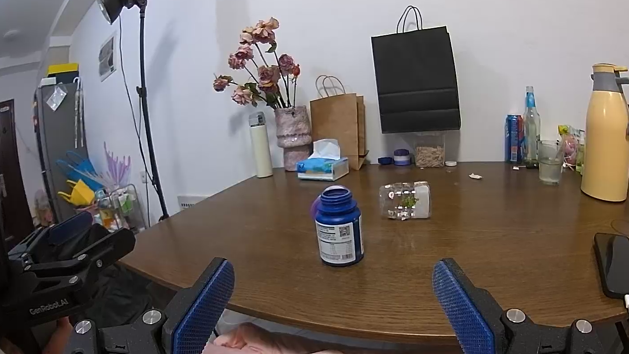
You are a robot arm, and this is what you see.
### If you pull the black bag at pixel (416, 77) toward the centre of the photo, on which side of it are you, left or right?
left

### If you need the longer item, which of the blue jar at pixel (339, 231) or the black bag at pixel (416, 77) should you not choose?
the blue jar

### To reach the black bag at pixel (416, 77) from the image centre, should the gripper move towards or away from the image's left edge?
away from

